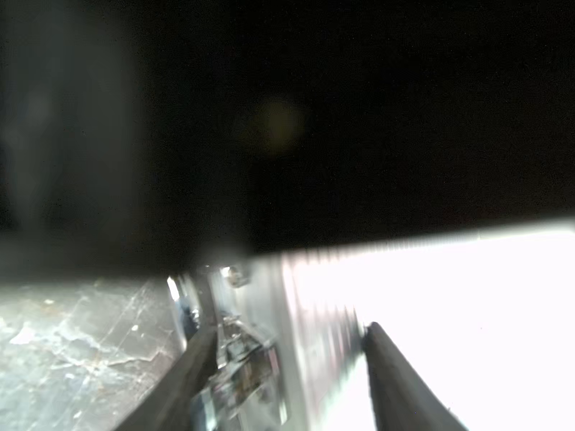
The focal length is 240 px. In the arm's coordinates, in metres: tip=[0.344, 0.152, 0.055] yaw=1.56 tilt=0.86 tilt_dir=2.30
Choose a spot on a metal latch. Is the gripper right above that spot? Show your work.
Metal latch: pixel (243, 358)
Where the gripper would land: (289, 346)
Error right in the image ≈ -0.020 m
Error up in the image ≈ 0.002 m
Image right, in the arm's axes = (cos(yaw), sin(yaw)) = (cos(1.56), sin(1.56)) = (0.011, 1.000)
Image up, in the arm's axes = (-sin(yaw), cos(yaw)) = (-1.000, 0.011)
Move = error right × image right + error up × image up = -0.020 × (0.011, 1.000) + 0.002 × (-1.000, 0.011) = (-0.002, -0.020) m
New position = tip + move = (0.344, 0.152) + (-0.002, -0.020) = (0.342, 0.132) m
Distance to move = √((-0.002)² + (-0.020)²) = 0.02010 m
Lined up (within 0.02 m)? 0.02010 ≥ 0.02, so no
